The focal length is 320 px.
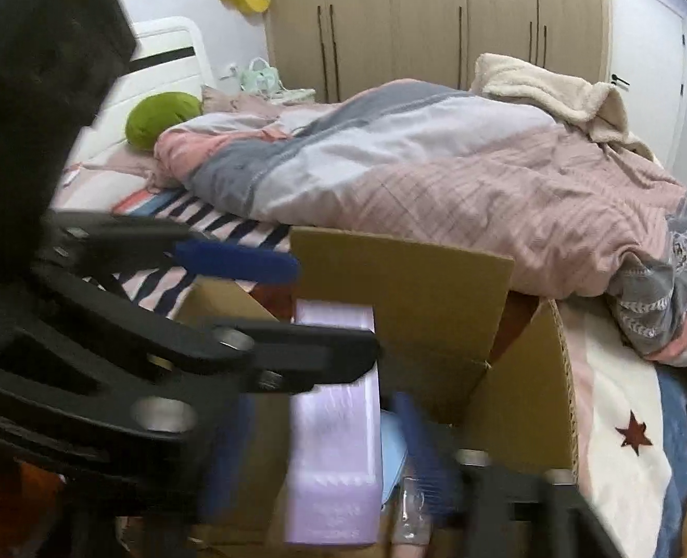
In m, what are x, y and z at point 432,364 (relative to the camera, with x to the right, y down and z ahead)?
(0.059, 0.055, 0.200)

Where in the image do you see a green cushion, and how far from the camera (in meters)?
[161, 117], 0.677 meters

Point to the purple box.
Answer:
[332, 426]

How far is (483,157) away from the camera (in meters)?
0.43

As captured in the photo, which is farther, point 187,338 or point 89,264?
point 89,264

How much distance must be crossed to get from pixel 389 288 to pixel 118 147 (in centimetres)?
101.9

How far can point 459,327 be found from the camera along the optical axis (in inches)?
7.11

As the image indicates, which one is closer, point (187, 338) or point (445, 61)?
point (187, 338)

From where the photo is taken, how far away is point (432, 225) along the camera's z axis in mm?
393

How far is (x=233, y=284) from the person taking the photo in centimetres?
18.8

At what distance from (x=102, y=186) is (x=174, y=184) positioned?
0.666 ft

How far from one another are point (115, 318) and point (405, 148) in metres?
0.49

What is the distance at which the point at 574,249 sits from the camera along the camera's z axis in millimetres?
292

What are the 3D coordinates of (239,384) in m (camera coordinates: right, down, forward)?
(-0.022, 0.022, 0.063)

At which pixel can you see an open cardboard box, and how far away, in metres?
[400, 281], 0.180 metres

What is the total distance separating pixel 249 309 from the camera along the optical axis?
0.19m

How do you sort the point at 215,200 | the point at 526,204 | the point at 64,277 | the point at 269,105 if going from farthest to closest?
1. the point at 269,105
2. the point at 215,200
3. the point at 526,204
4. the point at 64,277

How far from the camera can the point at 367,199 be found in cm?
41.6

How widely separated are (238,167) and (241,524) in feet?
1.77

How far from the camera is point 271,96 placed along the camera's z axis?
4.970 feet
